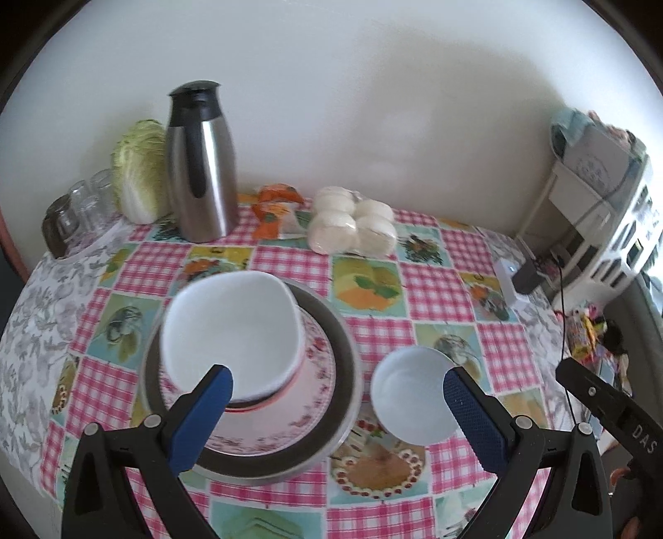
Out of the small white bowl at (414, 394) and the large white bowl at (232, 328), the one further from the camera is the small white bowl.
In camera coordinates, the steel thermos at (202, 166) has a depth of 27.1 centimeters.
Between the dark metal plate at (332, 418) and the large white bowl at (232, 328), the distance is 12.1 centimeters.
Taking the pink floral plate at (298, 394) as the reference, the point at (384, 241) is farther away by 15.7 centimeters.
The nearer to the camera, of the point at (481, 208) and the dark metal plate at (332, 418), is the dark metal plate at (332, 418).
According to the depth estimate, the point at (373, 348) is 33.1 centimeters from the camera.
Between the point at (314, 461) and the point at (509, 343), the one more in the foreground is the point at (314, 461).
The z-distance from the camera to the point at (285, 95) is 38.1 centimeters.
